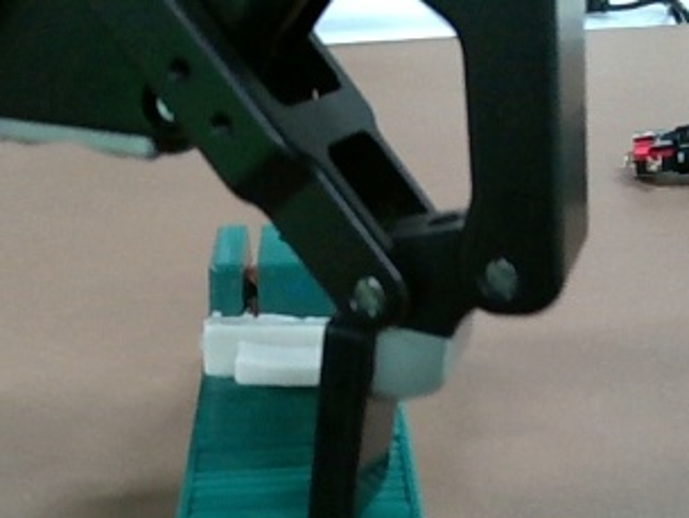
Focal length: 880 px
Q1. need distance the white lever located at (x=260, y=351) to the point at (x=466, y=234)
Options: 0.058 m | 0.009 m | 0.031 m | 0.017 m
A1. 0.058 m

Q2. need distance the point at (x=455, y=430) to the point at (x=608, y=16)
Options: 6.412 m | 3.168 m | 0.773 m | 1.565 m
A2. 0.773 m

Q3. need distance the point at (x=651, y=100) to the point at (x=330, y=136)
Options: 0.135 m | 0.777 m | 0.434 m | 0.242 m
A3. 0.434 m

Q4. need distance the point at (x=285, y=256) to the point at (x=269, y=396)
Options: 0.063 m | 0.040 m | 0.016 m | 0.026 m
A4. 0.040 m

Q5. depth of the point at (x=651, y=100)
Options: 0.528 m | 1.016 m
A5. 0.528 m

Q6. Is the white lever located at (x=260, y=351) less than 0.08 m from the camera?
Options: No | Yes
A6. No

